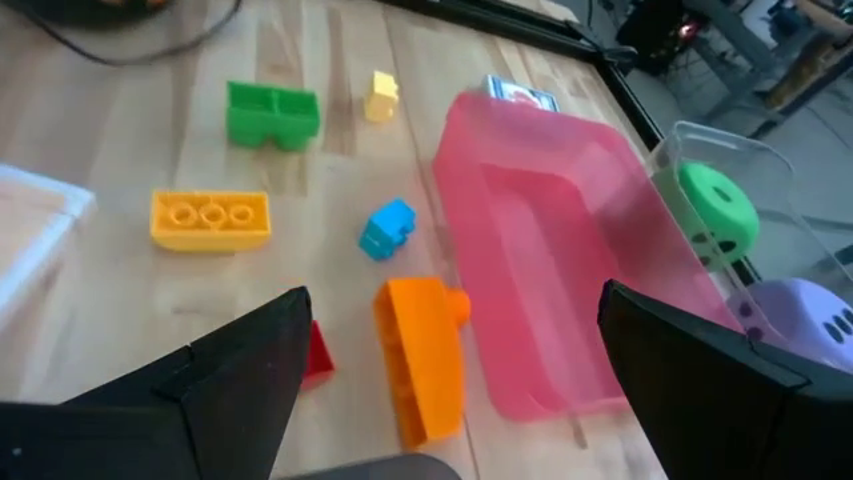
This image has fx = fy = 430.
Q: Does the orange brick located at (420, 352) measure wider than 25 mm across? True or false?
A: true
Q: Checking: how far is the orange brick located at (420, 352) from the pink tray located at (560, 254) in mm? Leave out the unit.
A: 192
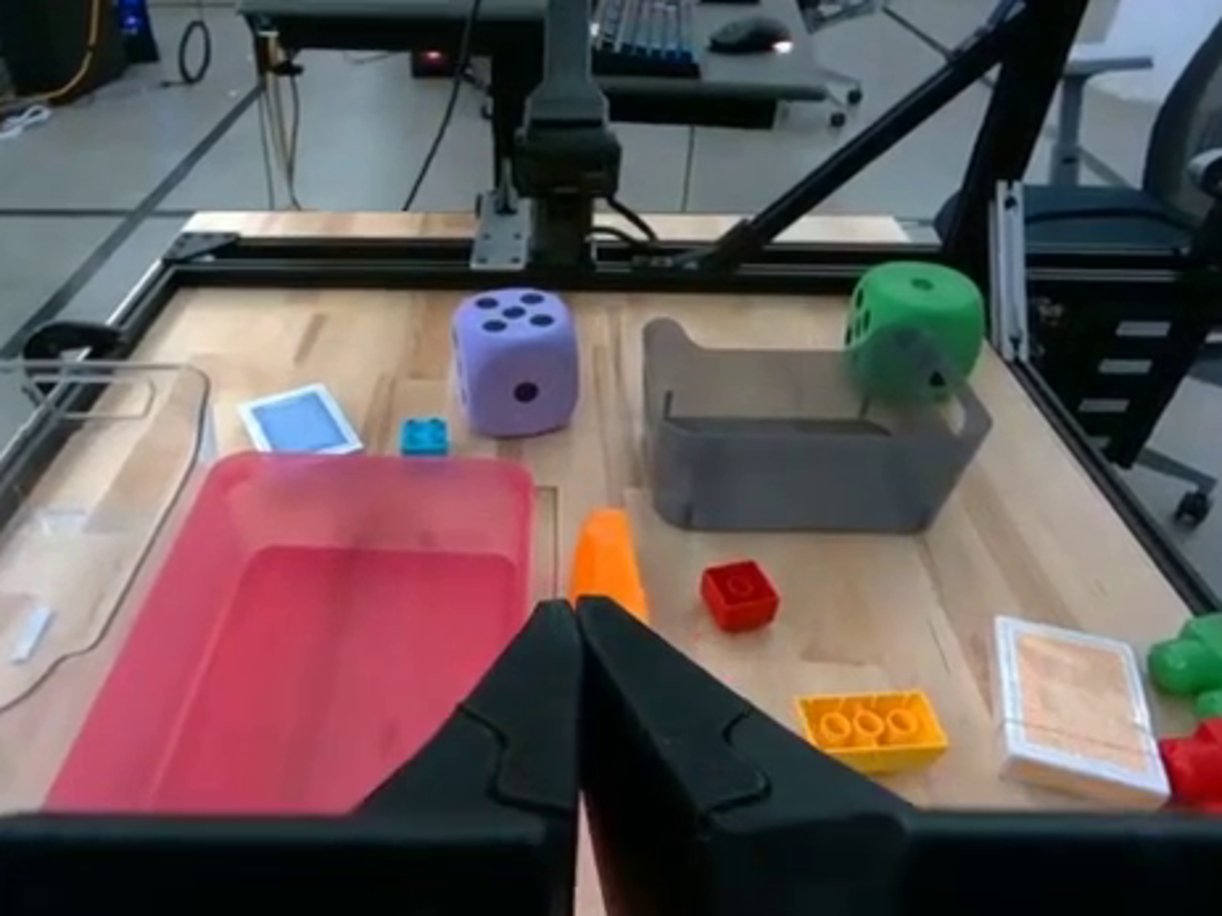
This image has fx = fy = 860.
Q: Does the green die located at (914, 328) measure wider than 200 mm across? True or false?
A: false
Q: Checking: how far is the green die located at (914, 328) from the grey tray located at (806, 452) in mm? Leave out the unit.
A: 178
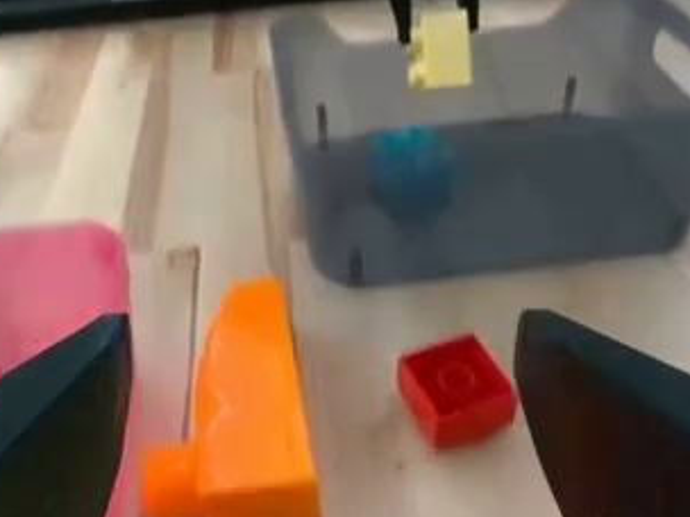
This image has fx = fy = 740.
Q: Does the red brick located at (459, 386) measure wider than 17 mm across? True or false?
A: true
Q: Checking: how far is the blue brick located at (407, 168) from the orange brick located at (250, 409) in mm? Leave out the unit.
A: 110
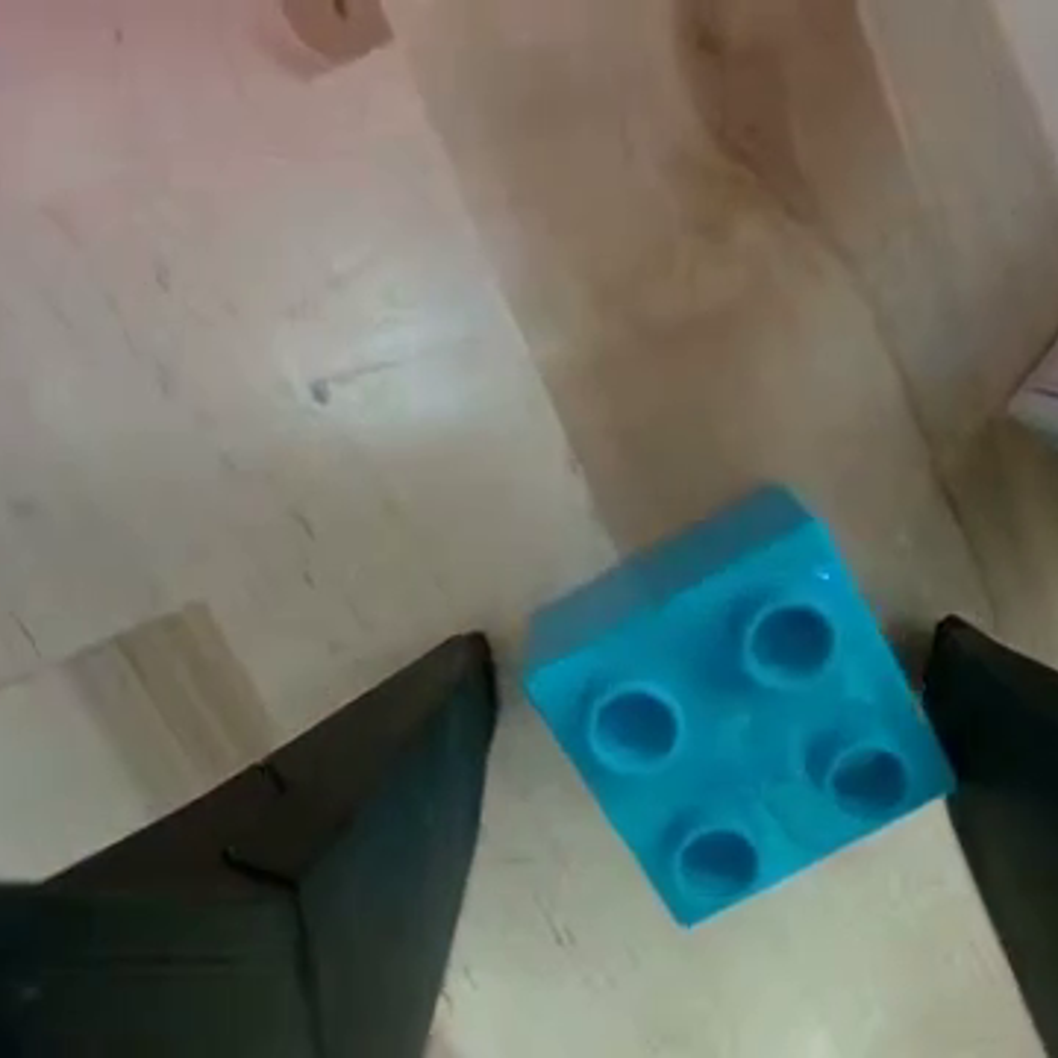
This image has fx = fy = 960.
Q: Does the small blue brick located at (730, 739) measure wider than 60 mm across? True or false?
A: false
